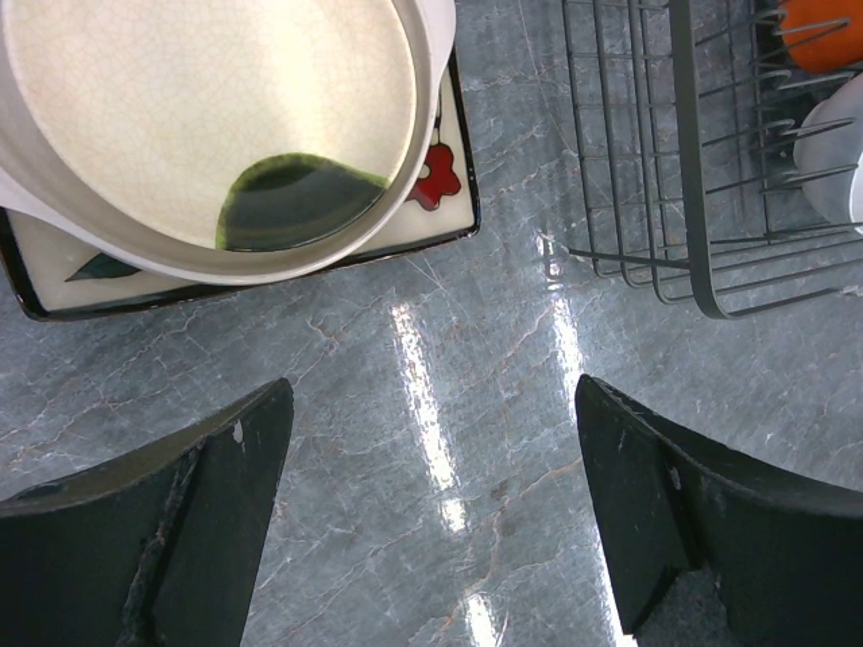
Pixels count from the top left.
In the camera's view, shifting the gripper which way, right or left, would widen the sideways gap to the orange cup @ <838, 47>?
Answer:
left
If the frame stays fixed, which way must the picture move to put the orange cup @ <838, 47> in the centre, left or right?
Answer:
left
